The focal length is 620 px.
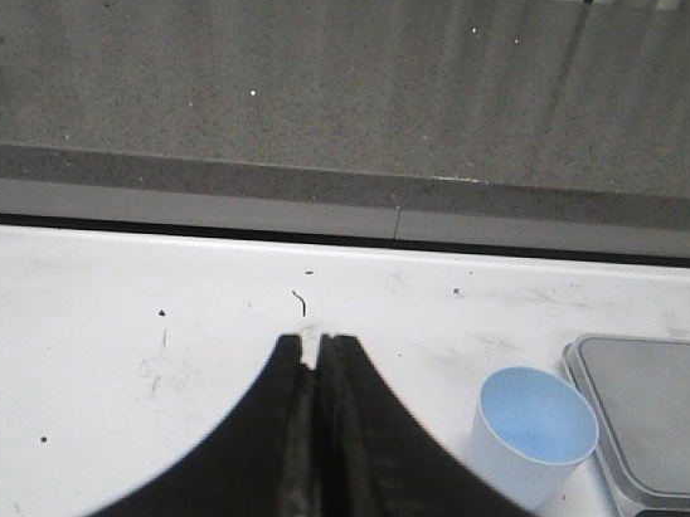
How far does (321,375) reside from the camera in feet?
0.379

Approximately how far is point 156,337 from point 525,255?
38.8cm

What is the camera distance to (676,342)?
0.537m

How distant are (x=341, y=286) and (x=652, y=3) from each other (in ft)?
2.991

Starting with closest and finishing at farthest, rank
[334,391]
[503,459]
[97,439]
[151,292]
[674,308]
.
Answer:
1. [334,391]
2. [503,459]
3. [97,439]
4. [151,292]
5. [674,308]

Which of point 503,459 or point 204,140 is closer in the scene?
point 503,459

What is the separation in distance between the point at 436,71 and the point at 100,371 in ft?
1.796

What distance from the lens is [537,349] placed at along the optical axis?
56.7 cm

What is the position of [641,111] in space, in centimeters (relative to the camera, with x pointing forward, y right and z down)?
(75.8, 35.7, -17.8)

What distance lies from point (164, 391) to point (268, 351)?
0.091m

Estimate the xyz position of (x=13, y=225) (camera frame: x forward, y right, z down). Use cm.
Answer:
(61.7, -33.5, -3.3)

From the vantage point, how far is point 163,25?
82.0 cm

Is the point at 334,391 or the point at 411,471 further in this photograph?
the point at 334,391

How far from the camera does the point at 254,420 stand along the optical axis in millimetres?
84

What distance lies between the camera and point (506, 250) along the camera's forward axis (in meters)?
0.671

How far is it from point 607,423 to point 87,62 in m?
0.650

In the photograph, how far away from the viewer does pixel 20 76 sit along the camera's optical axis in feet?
2.178

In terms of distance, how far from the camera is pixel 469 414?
0.504m

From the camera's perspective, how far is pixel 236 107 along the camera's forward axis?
2.172 ft

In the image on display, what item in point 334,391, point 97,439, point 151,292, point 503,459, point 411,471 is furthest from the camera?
point 151,292

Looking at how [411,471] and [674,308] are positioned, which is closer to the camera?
[411,471]

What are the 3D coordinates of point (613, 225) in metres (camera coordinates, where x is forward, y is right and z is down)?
(0.640, 0.273, -0.034)

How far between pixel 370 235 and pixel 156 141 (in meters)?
0.237
